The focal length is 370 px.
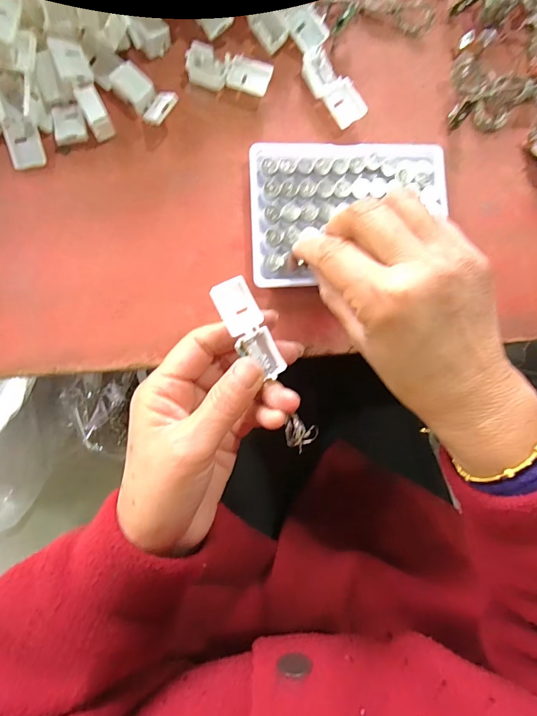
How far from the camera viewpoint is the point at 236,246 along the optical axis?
244 millimetres

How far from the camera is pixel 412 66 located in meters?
0.265

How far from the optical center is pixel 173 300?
23.8 centimetres

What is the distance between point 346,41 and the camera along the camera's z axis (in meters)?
0.260

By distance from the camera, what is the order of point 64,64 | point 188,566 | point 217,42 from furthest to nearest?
1. point 217,42
2. point 64,64
3. point 188,566

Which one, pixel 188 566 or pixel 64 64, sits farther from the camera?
pixel 64 64

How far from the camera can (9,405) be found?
53.5cm

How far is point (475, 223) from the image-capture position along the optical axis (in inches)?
10.04

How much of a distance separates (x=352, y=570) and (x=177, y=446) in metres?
0.202

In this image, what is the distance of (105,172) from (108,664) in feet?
0.937

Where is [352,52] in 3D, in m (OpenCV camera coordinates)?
(0.059, -0.216, 0.260)

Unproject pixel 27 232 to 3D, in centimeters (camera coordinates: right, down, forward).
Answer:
(-15.5, -8.1, 23.5)

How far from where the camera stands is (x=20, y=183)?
0.781 ft

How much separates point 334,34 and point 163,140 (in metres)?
0.138

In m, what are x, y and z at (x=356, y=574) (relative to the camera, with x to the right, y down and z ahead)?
(0.070, 0.173, 0.293)

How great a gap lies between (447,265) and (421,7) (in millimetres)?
227

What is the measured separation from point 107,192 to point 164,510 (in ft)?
0.665

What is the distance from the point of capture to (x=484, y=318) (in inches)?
6.89

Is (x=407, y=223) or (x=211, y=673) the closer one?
(x=407, y=223)

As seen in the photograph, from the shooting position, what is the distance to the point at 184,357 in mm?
201

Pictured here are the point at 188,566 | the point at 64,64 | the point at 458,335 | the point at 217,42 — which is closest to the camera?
the point at 458,335

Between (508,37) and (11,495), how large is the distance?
2.687 ft

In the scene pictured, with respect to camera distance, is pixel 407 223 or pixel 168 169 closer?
pixel 407 223
